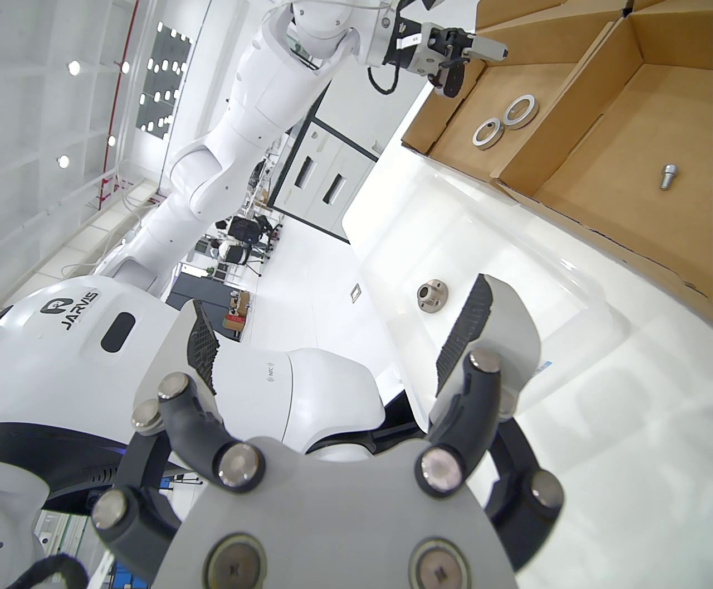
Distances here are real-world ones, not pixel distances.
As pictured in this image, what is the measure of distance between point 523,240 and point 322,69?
0.353 m

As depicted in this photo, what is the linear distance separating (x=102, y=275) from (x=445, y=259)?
0.581 m

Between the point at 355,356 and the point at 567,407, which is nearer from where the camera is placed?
the point at 567,407

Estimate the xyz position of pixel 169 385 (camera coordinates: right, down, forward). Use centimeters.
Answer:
(-5.2, 3.1, 7.9)

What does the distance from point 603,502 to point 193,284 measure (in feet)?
15.602

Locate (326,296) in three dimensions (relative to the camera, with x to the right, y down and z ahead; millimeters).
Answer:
(-181, 151, 2754)

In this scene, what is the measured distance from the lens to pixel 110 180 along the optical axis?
5386 mm

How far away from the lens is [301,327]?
9.921 feet

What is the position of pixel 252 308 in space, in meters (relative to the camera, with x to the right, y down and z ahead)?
(-1.562, 0.453, 4.587)

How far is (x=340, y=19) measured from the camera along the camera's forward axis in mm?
315

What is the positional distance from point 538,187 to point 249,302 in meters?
4.707

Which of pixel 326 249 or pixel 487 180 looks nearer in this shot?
pixel 487 180

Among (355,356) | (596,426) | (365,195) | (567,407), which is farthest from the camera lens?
(355,356)

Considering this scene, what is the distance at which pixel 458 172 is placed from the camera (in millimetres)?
413

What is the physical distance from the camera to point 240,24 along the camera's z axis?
4.593m

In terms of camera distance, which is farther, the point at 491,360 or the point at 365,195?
the point at 365,195

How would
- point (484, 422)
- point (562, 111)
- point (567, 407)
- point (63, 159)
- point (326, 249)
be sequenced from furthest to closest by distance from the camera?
point (63, 159)
point (326, 249)
point (562, 111)
point (567, 407)
point (484, 422)

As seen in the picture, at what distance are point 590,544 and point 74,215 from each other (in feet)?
23.707

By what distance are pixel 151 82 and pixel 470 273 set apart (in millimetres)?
6909

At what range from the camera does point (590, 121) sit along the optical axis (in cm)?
29.2

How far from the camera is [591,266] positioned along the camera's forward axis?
10.28 inches

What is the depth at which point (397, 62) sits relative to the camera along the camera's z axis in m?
0.370

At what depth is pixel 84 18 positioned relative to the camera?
3346 mm
